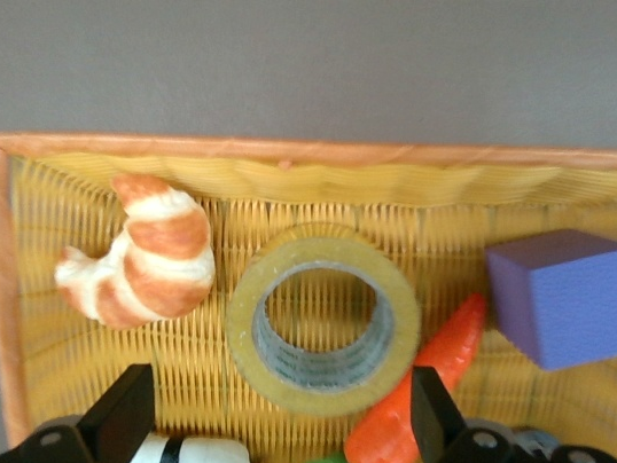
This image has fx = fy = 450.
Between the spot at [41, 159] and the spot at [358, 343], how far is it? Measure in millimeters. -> 225 millimeters.
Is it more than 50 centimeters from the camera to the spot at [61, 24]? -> No.
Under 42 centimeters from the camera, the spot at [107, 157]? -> Yes.
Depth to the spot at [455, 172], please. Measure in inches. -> 9.5 inches.
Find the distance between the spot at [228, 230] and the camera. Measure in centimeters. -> 30.1 centimeters.
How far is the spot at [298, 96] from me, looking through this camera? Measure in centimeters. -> 28.9 centimeters.
